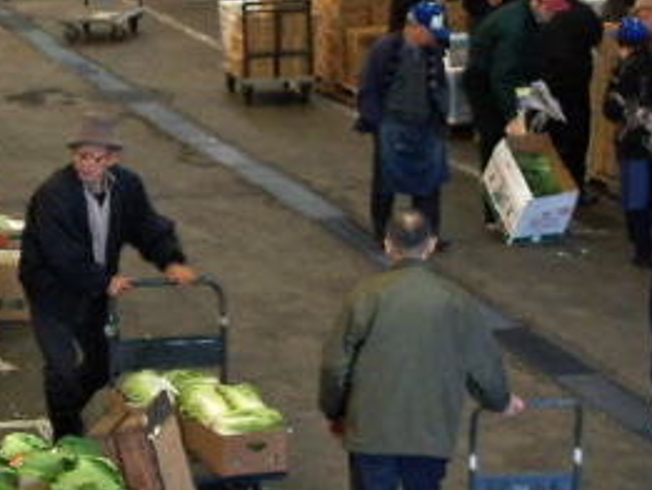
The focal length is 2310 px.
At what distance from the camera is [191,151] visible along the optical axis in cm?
1899

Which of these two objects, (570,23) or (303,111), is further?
(303,111)

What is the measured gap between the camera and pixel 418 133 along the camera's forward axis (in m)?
14.7

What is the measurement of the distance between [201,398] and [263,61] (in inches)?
395

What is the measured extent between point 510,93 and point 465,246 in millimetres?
1115

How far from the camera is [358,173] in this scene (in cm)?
1815

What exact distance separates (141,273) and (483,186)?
8.89 feet

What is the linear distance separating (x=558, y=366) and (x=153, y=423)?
390 cm

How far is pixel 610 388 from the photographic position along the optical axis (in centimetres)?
1293

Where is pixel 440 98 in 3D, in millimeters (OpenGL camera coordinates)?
(733, 932, -14696)

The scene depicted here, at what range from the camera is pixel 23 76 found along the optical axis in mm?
22324

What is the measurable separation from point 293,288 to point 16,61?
8.99 metres

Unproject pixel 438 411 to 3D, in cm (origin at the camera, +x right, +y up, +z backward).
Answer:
(44, -65, -902)

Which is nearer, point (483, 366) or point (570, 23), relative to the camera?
point (483, 366)

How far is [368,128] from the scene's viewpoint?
1515 cm

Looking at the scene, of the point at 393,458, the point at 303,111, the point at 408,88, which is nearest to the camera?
the point at 393,458

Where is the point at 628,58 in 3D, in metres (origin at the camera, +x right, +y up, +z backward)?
(1.98, 1.22, -15.11)

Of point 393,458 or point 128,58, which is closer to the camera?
point 393,458

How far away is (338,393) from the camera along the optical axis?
9.09 metres

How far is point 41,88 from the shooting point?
21708 millimetres

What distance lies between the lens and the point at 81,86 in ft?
71.8

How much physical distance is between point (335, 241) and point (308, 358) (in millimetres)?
2840

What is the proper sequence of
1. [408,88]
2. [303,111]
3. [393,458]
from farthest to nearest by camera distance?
1. [303,111]
2. [408,88]
3. [393,458]
